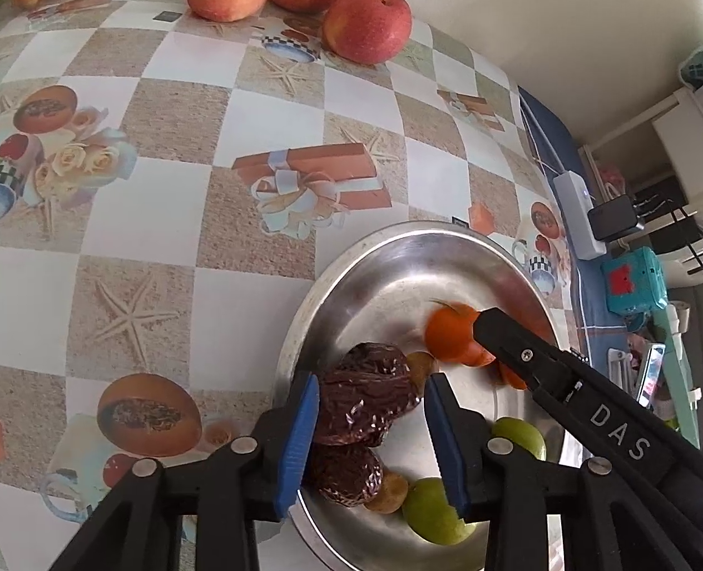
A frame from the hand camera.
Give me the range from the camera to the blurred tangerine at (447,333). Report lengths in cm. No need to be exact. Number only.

19

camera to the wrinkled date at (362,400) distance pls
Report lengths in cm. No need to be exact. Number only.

13

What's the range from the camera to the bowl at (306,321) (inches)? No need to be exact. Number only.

6

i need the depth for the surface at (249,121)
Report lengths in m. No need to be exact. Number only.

0.18

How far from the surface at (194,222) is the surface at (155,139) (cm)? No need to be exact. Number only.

6

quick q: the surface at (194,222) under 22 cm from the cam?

Yes.

